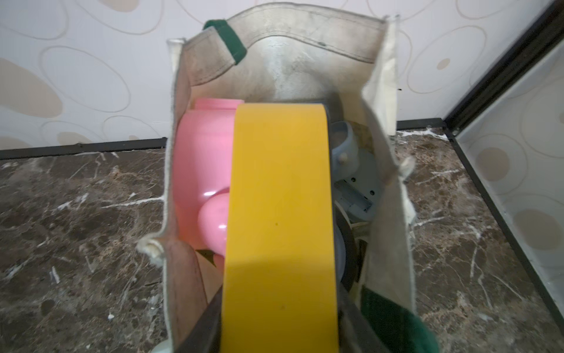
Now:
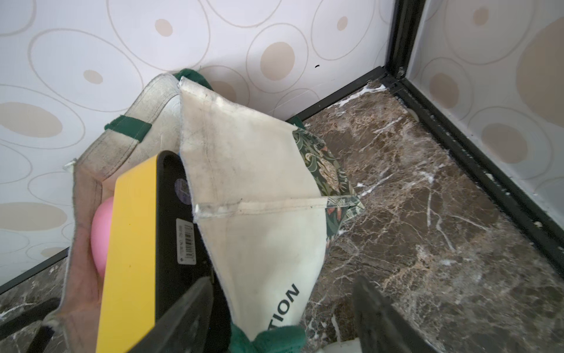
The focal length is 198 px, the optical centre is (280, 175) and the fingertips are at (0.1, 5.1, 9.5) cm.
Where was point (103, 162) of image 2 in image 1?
[203, 63]
